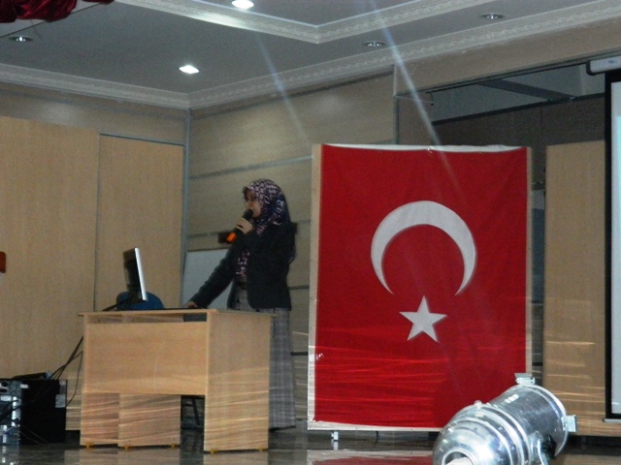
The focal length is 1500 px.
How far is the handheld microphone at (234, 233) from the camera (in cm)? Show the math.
Opposite edges: (252, 210), (228, 243)
Physical size across the view ~ 24.3 cm
Size in the image = sqrt((252 - 228)**2 + (243 - 210)**2) = 41 px
Distance = focal length * physical size / size in the image = 1500 * 24.3 / 41 = 889.0 cm
